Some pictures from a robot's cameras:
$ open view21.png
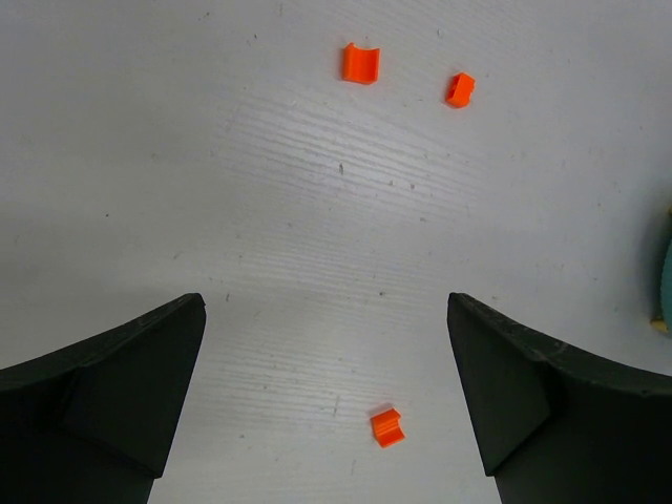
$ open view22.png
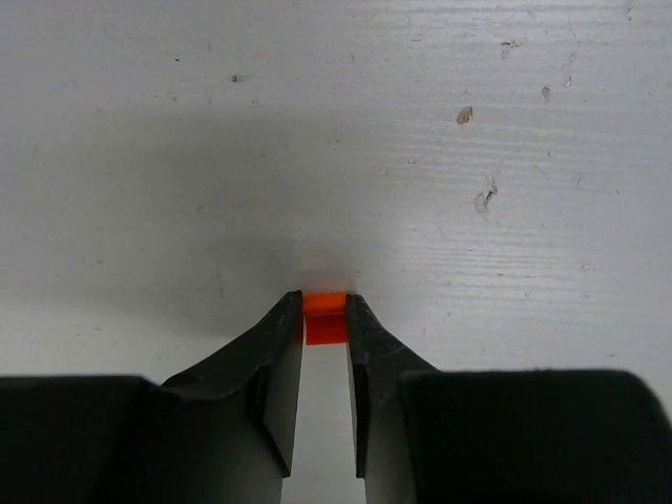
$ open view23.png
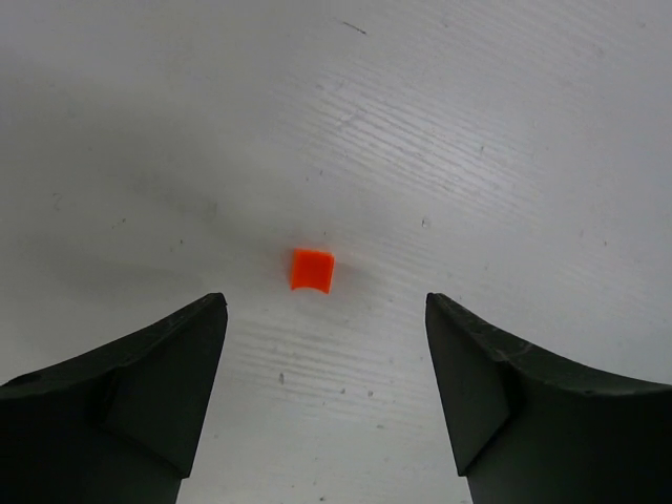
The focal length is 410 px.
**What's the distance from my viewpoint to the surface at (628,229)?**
0.20 m

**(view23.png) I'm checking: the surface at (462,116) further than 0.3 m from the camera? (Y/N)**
N

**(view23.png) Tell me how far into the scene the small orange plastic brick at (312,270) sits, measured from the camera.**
0.17 m

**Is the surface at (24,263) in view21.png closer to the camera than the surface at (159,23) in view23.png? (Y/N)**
N

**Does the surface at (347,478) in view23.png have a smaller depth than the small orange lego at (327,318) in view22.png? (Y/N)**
N

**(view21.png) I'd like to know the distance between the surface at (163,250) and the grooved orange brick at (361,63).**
0.13 m

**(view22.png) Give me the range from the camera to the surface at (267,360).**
0.08 m

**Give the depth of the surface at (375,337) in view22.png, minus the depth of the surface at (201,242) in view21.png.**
-0.10 m

